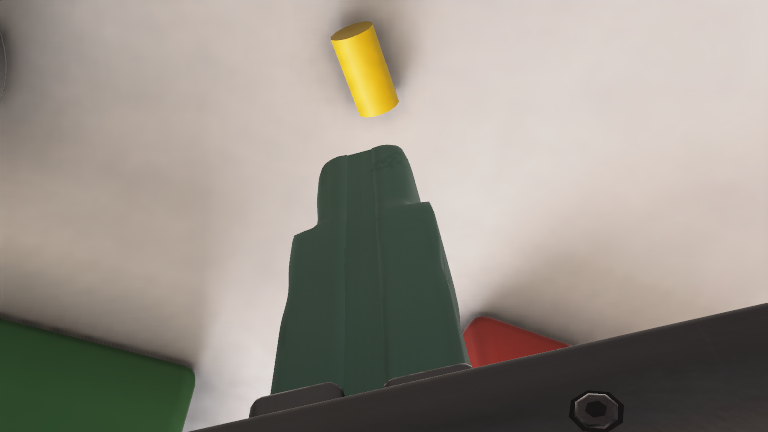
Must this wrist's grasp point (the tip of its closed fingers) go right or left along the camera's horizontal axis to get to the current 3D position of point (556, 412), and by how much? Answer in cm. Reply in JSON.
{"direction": "right", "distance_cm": 1.9}

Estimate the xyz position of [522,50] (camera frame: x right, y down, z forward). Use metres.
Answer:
(0.052, -0.062, 0.238)

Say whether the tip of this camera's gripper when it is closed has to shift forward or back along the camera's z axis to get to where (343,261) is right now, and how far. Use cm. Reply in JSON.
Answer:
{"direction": "back", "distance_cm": 4.2}

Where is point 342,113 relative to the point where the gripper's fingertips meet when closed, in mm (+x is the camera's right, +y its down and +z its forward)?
(-13, -33, 96)

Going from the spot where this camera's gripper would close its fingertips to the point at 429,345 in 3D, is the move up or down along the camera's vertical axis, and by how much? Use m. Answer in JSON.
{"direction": "down", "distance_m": 0.025}

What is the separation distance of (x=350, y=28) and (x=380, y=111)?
3.1 centimetres

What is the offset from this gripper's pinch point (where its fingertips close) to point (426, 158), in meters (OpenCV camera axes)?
(0.020, -0.016, 0.108)

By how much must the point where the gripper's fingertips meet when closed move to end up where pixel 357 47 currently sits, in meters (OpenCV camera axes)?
(-0.006, -0.051, 0.067)

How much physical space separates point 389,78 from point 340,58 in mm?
19

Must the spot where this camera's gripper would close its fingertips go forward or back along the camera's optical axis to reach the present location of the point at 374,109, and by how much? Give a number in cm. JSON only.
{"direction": "forward", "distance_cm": 7.9}

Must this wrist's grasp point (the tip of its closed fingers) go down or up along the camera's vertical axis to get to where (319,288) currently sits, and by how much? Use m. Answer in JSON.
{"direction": "down", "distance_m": 0.019}

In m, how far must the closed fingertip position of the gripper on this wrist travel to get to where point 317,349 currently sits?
0.065

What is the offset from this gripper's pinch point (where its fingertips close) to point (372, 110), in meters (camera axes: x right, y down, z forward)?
(-0.001, -0.031, 0.079)

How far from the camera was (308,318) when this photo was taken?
10.0cm

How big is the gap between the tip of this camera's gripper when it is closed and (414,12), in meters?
0.102

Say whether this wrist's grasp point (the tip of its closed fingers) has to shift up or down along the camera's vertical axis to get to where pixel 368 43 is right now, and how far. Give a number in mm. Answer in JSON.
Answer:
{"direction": "up", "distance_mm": 53}

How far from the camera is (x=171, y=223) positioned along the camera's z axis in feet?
0.892

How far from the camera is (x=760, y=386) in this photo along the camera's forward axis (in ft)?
0.182

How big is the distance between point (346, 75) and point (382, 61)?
14 mm

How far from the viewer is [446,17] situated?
0.230 m
